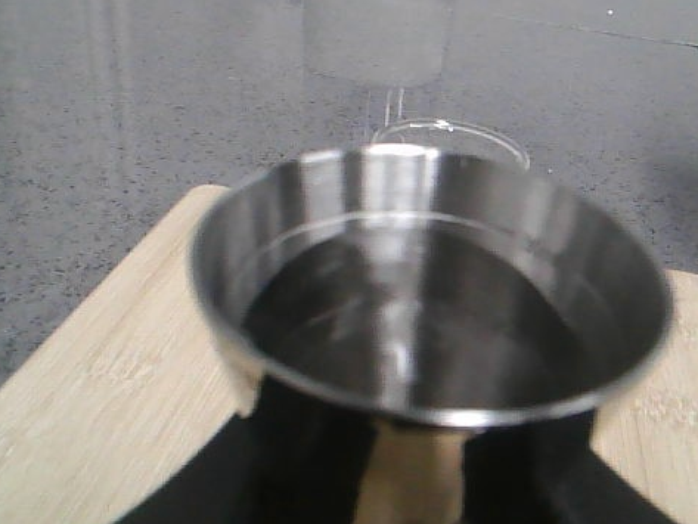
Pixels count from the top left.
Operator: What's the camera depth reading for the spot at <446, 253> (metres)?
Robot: 0.098m
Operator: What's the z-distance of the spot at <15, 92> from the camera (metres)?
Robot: 0.429m
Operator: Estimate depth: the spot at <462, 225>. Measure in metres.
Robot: 0.096m
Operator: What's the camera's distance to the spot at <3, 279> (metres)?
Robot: 0.282m
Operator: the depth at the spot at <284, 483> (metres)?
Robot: 0.077m
